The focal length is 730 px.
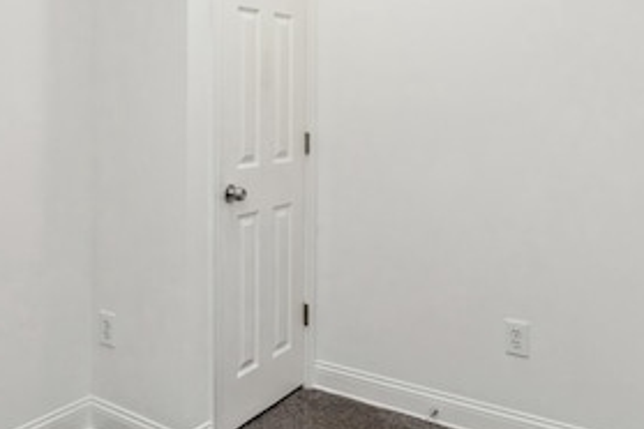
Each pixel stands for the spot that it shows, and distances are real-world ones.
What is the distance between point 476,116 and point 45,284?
1.71 meters

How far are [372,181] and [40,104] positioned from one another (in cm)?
137

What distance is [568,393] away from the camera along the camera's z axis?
2801mm

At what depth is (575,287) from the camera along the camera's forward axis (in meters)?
2.74

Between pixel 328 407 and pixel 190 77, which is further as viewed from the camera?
pixel 328 407

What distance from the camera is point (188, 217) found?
2.49 meters

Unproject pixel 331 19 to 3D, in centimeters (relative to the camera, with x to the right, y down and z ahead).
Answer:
(4, -84, 305)

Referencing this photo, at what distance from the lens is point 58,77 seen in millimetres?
2509

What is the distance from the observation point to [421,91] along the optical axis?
9.54 feet

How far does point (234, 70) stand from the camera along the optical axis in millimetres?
2653

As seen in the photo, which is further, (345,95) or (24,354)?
(345,95)

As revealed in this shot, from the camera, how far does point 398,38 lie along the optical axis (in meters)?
2.92

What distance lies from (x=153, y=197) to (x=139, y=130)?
0.25 m

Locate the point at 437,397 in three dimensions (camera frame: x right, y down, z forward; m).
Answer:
(0.43, 0.69, 3.05)

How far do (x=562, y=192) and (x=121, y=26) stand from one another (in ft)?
5.53

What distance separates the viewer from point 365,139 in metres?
3.06

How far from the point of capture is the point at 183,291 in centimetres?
253

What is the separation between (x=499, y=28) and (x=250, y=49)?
36.4 inches

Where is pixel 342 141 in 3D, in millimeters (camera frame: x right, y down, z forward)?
(79, -318, 3112)

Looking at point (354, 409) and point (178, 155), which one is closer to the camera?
point (178, 155)

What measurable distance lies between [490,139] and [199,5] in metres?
1.19
